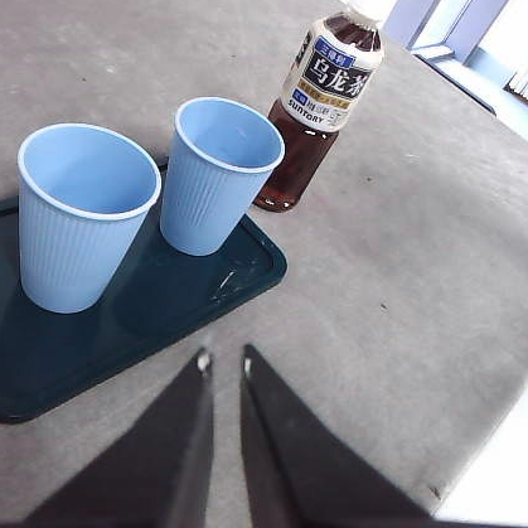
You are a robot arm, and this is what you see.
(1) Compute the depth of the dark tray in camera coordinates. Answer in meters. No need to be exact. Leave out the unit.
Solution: 0.36
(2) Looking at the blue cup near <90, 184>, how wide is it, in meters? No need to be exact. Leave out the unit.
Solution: 0.07
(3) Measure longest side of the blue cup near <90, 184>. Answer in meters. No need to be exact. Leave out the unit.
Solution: 0.12
